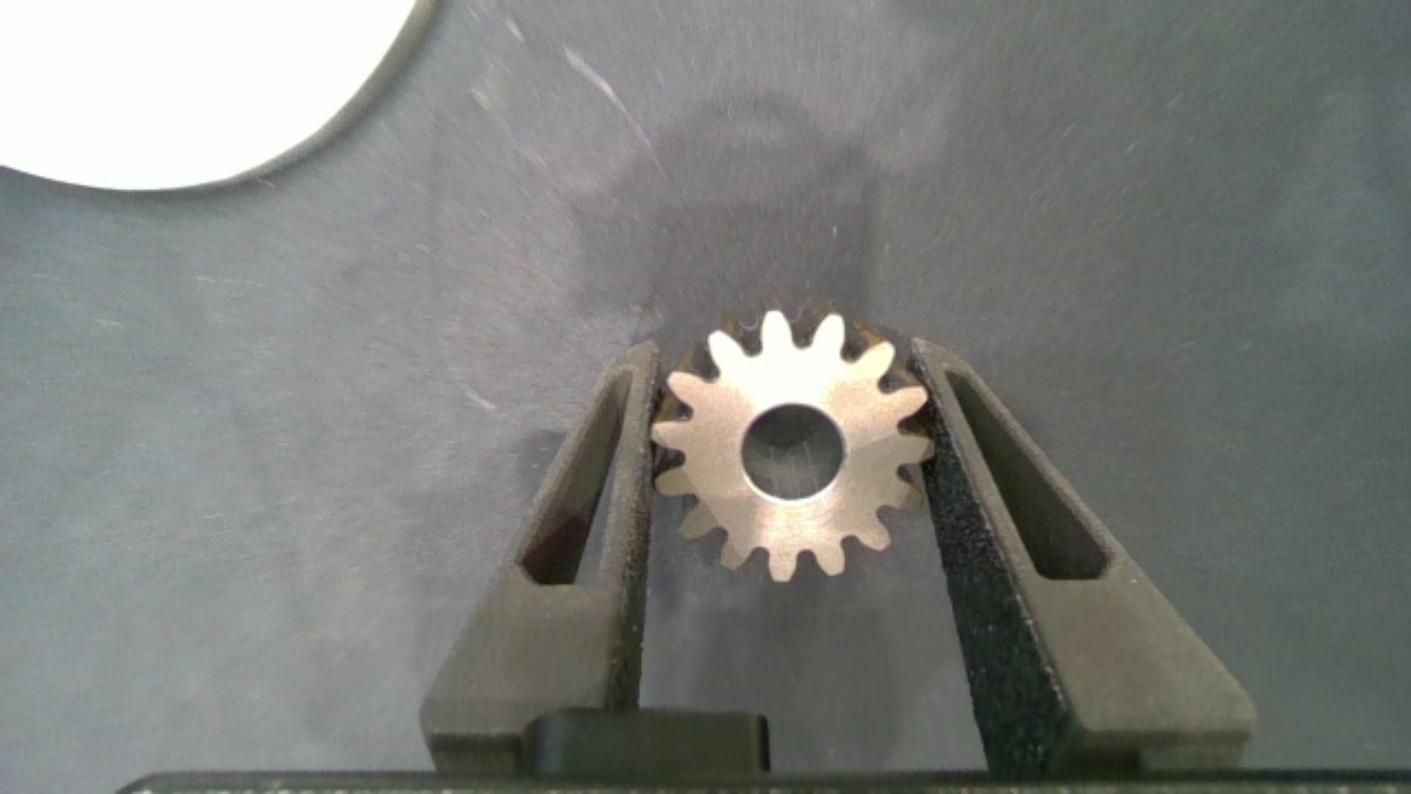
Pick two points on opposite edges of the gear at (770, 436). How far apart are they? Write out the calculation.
Real span ≈ 3.6 cm
Endpoints: (664, 406), (899, 474)
Span in the image = √((899 − 664)² + (474 − 406)²) = 245 px
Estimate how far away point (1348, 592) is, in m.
0.16
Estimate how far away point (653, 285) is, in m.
0.15
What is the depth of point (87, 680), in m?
0.18
